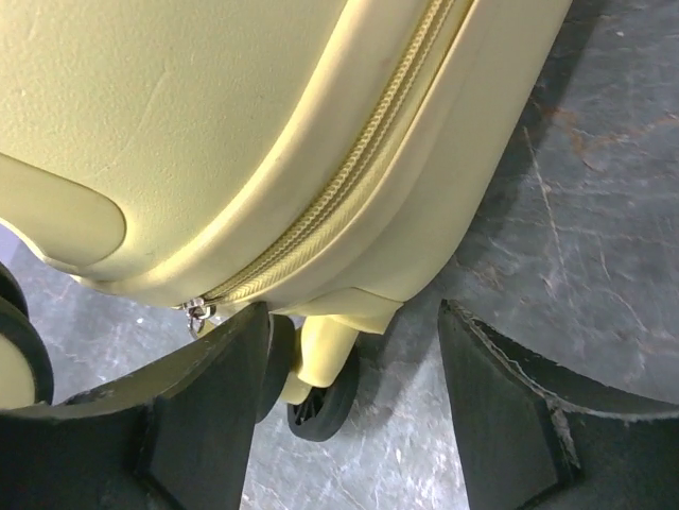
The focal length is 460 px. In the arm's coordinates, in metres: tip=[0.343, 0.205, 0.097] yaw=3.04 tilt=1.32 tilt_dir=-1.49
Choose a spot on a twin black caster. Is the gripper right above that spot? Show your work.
Twin black caster: pixel (316, 417)
Going straight down, the gripper lands at: (456, 348)
Error right in the image ≈ -0.069 m
Error up in the image ≈ -0.030 m
Image right, in the arm's axes = (cos(yaw), sin(yaw)) = (cos(3.04), sin(3.04)) = (-0.995, 0.101)
Image up, in the arm's axes = (-sin(yaw), cos(yaw)) = (-0.101, -0.995)
Move = error right · image right + error up · image up = -0.069 · (-0.995, 0.101) + (-0.030) · (-0.101, -0.995) = (0.072, 0.023) m
Target = tip + move = (0.343, 0.205) + (0.072, 0.023) = (0.415, 0.228) m
Length of the move = √(0.072² + 0.023²) = 0.076 m
Lined up (within 0.02 m)? 0.076 ≥ 0.02, so no
